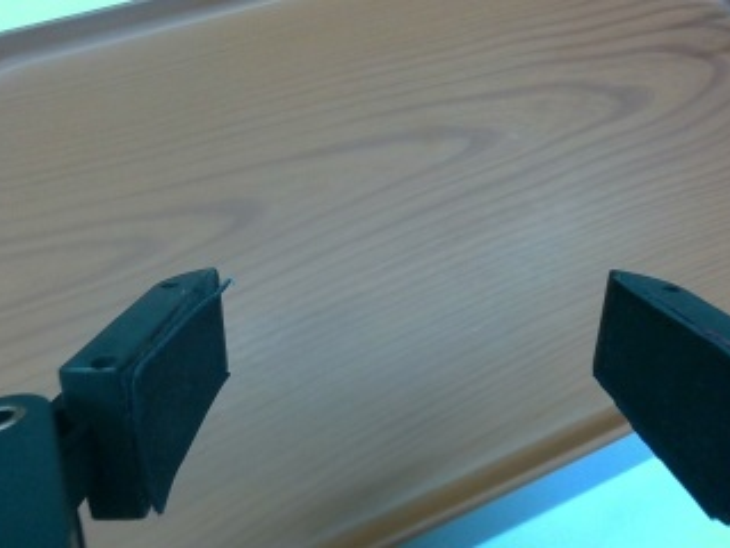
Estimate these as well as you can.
<question>pixel (138, 505) vs pixel (619, 83), which is further away</question>
<answer>pixel (619, 83)</answer>
<question>Of pixel (377, 487) and pixel (17, 190), which is a longer way from the camera?</question>
<answer>pixel (17, 190)</answer>
<question>How far do you reckon pixel (17, 190) is from pixel (304, 355)?</question>
<answer>5.4 in</answer>
<question>How big is the depth gap between pixel (304, 355) and pixel (596, 448)?</question>
<answer>1.0 in</answer>
<question>How far apart, point to point, are pixel (619, 83) and pixel (138, 505)?</question>
<answer>9.5 in</answer>
<question>What's the depth to pixel (158, 78)?</question>
<answer>9.0 in</answer>
